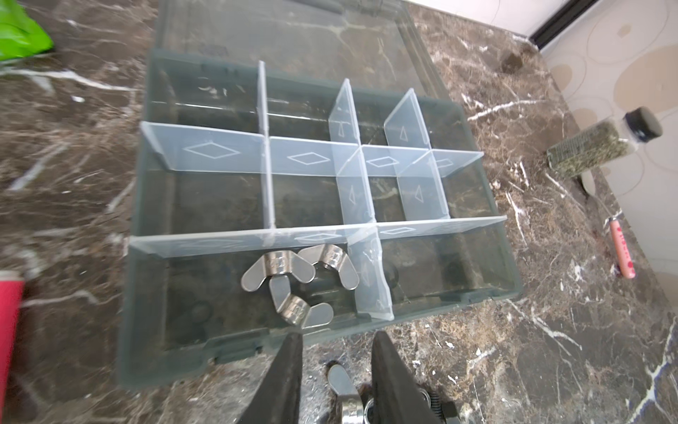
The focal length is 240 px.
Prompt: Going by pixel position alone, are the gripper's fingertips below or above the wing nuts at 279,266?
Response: Below.

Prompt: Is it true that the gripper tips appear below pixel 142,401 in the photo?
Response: No.

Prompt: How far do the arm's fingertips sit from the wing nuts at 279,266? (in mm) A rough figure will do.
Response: 98 mm.

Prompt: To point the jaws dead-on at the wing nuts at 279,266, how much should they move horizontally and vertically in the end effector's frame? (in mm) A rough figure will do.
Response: 42 mm to the left and 28 mm down.

